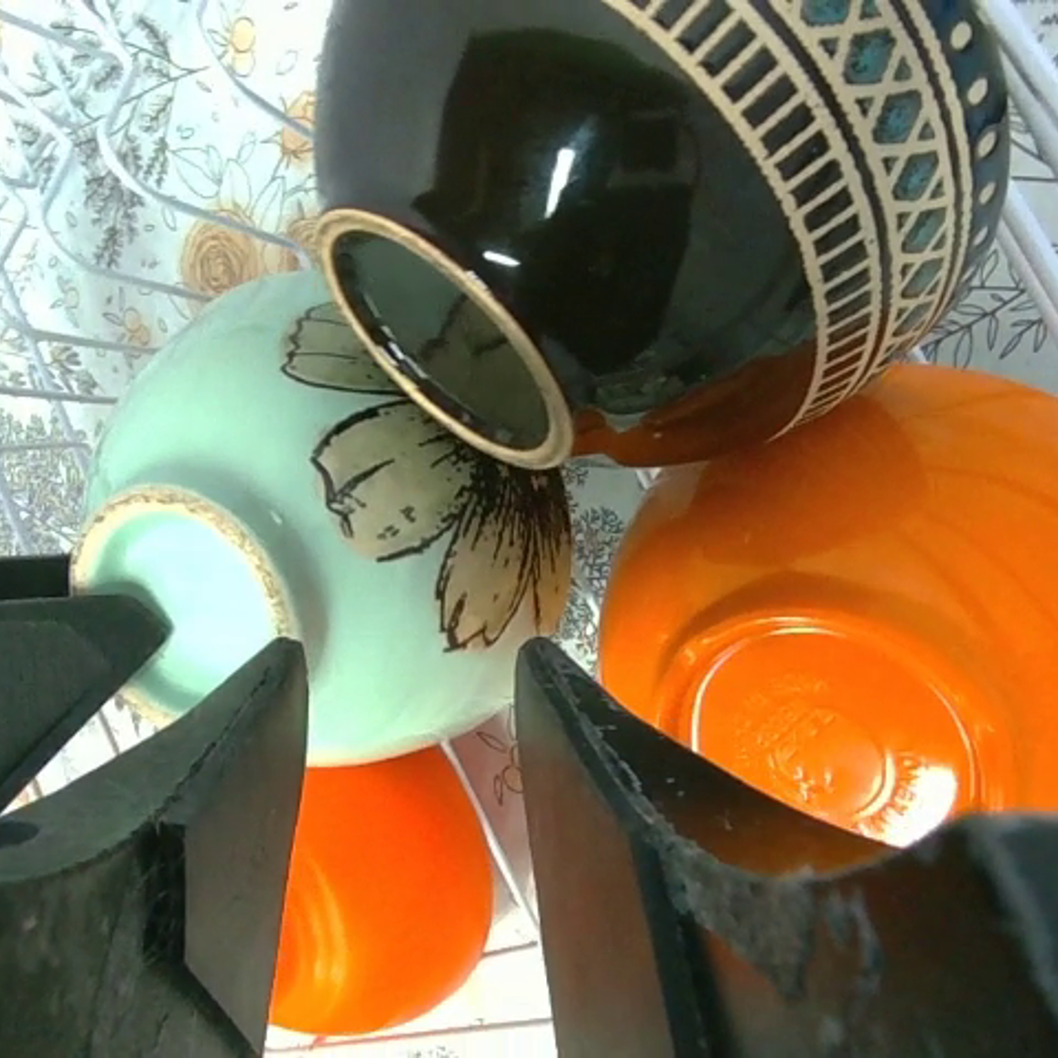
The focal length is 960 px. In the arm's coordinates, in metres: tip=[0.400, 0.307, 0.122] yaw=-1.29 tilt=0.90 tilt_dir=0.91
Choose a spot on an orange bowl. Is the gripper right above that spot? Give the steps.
Orange bowl: pixel (922, 622)
Spot straight below the gripper: (687, 541)
Error right in the image ≈ 0.065 m
Error up in the image ≈ 0.006 m (measured in the arm's xy plane; from this camera angle, the point appears below the landing spot)
Image right, in the arm's axes = (cos(yaw), sin(yaw)) = (cos(-1.29), sin(-1.29)) = (0.277, -0.961)
Image up, in the arm's axes = (-sin(yaw), cos(yaw)) = (0.961, 0.277)
Move = error right × image right + error up × image up = 0.065 × (0.277, -0.961) + 0.006 × (0.961, 0.277) = (0.024, -0.061) m
New position = tip + move = (0.400, 0.307) + (0.024, -0.061) = (0.424, 0.246) m
Distance to move = √(0.024² + (-0.061)²) = 0.066 m
Lined up (within 0.02 m)? 0.066 ≥ 0.02, so no
